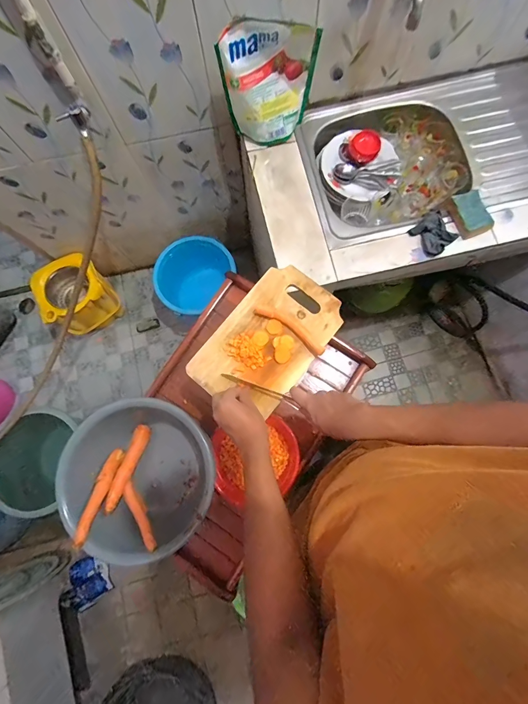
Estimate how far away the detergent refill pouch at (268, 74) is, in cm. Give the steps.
Endpoints: (268, 19), (268, 146)
Actual size ≈ 27.9 cm
Size in the image = 146 - 19 = 127 px
Focal length ≈ 320 px
Distance = focal length * actual size / size in the image = 320 * 27.9 / 127 = 70.3 cm
